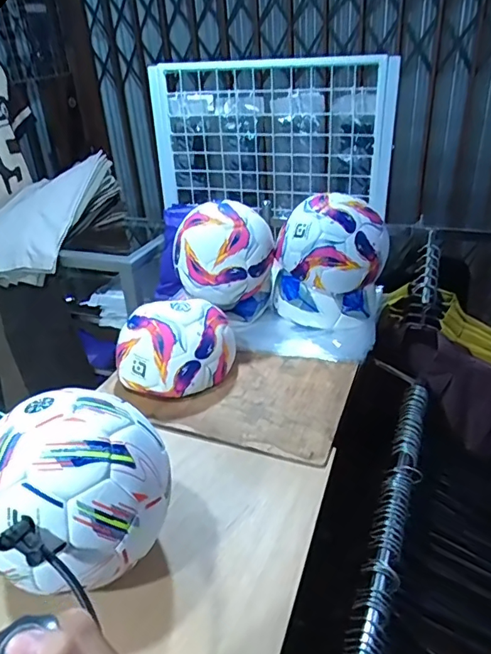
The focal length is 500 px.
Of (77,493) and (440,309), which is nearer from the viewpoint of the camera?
(77,493)

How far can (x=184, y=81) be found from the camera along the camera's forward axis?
1.288 meters

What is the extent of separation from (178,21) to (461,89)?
1.290 metres

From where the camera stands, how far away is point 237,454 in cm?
71.3

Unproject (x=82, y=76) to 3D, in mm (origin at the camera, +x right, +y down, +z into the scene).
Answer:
(-823, -1264, 2506)

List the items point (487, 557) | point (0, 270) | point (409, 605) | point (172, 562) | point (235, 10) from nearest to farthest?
point (172, 562)
point (409, 605)
point (487, 557)
point (0, 270)
point (235, 10)

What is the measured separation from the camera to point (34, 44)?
242.4 cm

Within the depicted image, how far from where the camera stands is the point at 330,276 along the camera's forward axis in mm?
888

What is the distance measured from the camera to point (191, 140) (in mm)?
1361

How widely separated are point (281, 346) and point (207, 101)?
749 millimetres

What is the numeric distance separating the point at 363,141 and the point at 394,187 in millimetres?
1315

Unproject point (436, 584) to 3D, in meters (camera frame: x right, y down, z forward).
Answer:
(0.295, 0.398, 0.769)

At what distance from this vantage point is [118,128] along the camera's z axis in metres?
2.618

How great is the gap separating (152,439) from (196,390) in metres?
0.286

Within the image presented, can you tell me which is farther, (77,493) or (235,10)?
(235,10)

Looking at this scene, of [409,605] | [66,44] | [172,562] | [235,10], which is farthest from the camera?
[66,44]

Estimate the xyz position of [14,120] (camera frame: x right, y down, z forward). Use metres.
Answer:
(-0.807, -0.722, 1.730)

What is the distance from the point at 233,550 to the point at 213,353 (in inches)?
12.88

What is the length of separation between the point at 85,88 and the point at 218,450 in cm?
241.6

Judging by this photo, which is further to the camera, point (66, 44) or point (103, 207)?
point (66, 44)

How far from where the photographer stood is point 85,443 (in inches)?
18.77

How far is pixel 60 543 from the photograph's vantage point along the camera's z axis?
1.468 ft

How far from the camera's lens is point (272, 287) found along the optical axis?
103.9cm
